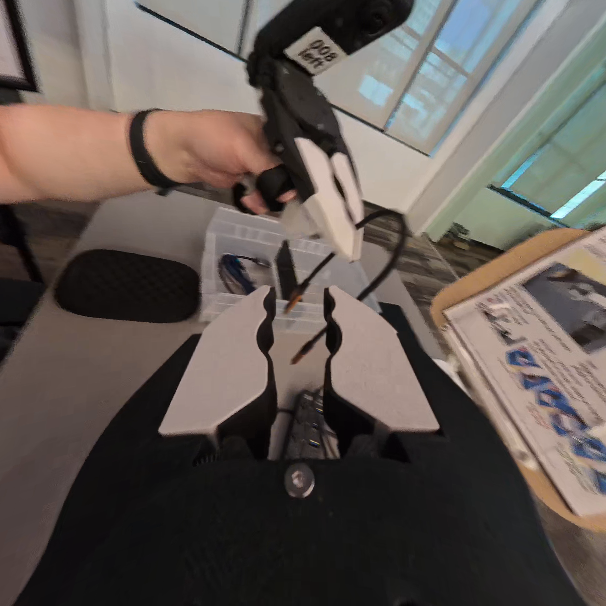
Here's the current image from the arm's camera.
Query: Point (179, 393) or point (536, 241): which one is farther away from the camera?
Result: Point (536, 241), by depth.
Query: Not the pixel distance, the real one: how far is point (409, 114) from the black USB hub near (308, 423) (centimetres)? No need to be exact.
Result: It comes to 330 centimetres.
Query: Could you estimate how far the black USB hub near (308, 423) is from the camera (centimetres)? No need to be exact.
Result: Depth: 35 centimetres.
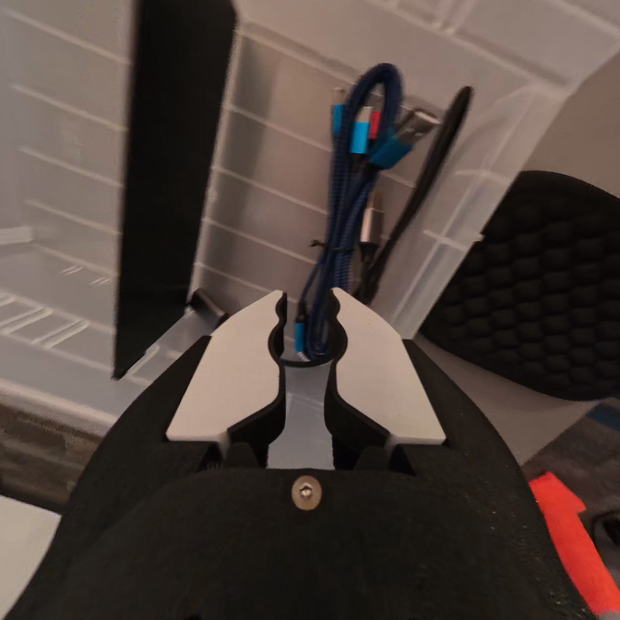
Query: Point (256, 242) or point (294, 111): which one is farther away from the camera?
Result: Point (256, 242), by depth.
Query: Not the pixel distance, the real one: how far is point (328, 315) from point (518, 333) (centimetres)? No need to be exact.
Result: It comes to 15 centimetres.
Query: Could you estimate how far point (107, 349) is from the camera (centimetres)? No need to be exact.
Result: Depth: 16 centimetres.
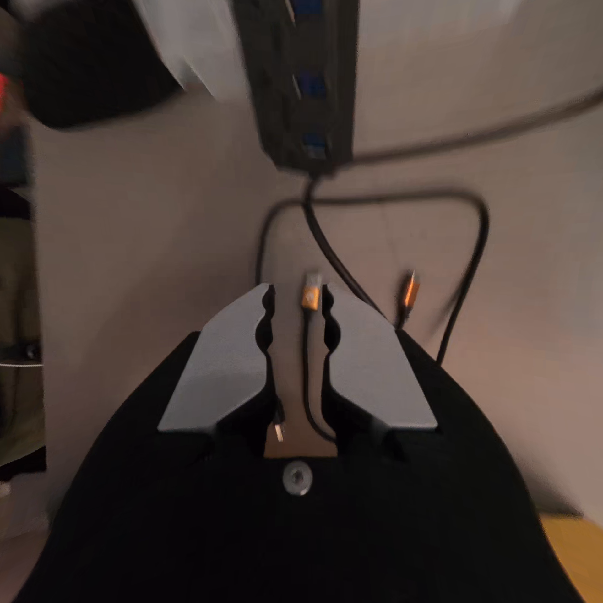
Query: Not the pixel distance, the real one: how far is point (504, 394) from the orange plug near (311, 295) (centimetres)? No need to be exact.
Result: It comes to 18 centimetres.
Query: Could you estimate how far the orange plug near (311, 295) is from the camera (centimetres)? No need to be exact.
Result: Depth: 22 centimetres.
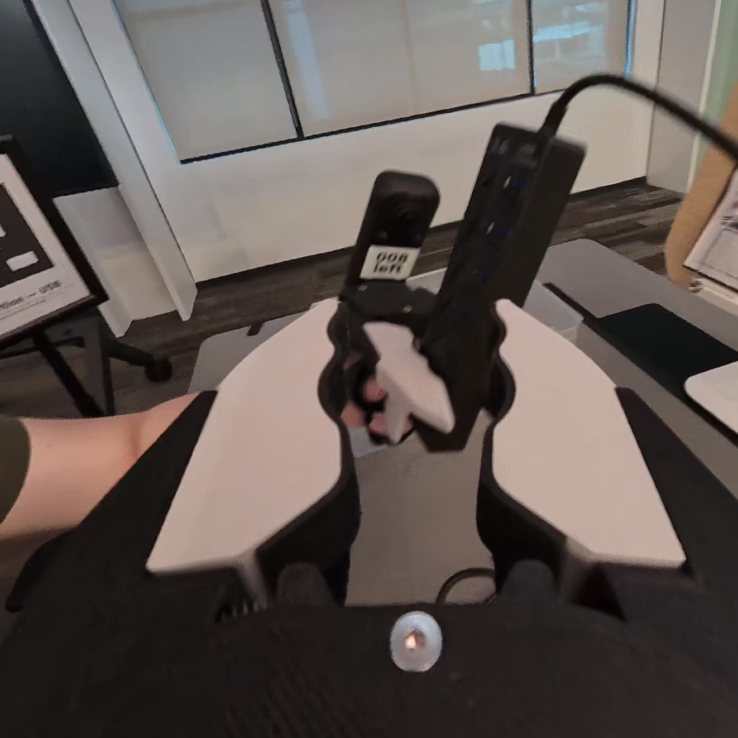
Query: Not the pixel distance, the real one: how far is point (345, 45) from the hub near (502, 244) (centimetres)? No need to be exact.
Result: It comes to 290 centimetres.
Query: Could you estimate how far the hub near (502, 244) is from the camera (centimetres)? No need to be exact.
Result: Depth: 19 centimetres.
